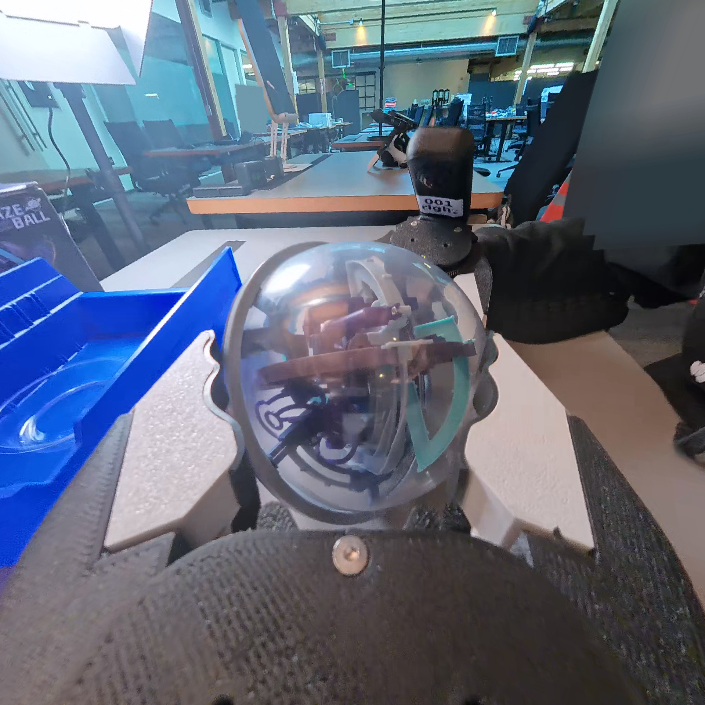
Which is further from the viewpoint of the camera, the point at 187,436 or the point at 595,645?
the point at 187,436

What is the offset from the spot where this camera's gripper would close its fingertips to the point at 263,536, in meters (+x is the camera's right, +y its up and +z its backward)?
(-0.016, -0.047, 0.100)

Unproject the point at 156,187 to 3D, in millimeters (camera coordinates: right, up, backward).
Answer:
(-2228, 1878, -3358)

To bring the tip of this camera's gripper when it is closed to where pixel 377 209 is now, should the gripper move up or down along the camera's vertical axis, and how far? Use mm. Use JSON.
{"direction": "up", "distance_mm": 319}

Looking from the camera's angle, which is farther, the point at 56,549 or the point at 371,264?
the point at 371,264

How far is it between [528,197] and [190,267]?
3.551ft

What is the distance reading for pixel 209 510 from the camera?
0.206ft

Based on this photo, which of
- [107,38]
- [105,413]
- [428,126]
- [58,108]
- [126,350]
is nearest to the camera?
[105,413]

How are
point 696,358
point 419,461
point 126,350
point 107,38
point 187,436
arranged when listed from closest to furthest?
point 187,436 → point 419,461 → point 696,358 → point 126,350 → point 107,38

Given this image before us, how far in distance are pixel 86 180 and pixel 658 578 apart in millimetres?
2212

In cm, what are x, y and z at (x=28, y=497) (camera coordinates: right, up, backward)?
(-13.2, -5.9, -12.1)

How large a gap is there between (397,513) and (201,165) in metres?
4.190

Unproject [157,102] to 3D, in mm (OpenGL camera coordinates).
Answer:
(-2811, 3601, -4269)

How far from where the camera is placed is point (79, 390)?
11.70 inches

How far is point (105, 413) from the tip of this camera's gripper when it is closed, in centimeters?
13.8

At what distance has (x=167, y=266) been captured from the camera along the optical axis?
0.562 meters

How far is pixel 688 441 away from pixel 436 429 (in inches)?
8.96

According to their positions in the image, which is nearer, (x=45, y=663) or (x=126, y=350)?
(x=45, y=663)

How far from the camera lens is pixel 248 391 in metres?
0.118

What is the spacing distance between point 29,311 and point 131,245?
3321 mm

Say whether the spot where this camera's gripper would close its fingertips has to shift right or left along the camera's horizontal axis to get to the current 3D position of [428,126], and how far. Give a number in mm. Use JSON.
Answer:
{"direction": "right", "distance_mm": 53}

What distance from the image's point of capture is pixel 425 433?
0.123 metres

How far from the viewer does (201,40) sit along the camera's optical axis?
157.27 inches

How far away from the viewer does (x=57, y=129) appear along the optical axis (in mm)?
3904

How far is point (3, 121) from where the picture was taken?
3.355 meters

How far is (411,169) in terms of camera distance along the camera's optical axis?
0.220m

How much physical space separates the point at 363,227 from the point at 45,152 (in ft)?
17.992
